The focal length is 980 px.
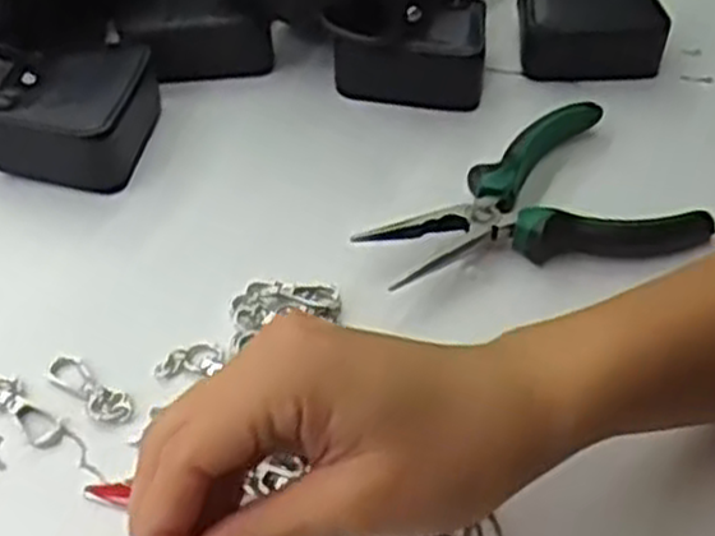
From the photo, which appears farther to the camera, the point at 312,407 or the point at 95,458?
the point at 95,458

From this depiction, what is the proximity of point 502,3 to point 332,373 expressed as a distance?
38.1 centimetres

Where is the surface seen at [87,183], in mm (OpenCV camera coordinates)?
(-125, -39, 465)

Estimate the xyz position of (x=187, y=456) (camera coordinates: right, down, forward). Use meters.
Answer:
(-0.046, 0.051, 0.268)

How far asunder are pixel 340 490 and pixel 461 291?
172 millimetres

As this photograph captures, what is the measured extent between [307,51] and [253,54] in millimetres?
28

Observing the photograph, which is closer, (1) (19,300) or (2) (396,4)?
(1) (19,300)

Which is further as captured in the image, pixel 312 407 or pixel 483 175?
pixel 483 175

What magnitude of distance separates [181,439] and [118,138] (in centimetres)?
21.5

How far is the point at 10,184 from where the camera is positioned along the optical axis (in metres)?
0.465

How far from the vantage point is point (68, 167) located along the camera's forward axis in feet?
1.509

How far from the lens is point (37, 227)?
45.6 cm

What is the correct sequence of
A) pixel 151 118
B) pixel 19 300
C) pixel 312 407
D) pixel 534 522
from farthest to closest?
1. pixel 151 118
2. pixel 19 300
3. pixel 534 522
4. pixel 312 407

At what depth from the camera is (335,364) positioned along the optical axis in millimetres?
269

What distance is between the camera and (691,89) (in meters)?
0.538

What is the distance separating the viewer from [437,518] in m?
0.276

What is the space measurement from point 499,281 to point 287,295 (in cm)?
9.3

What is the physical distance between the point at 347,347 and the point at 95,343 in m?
0.171

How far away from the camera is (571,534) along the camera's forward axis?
340 mm

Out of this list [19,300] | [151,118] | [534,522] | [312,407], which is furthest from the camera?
[151,118]

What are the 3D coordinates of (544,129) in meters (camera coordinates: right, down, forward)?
(0.093, -0.069, 0.484)

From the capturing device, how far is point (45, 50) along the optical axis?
482 millimetres

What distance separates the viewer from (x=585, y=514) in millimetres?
344
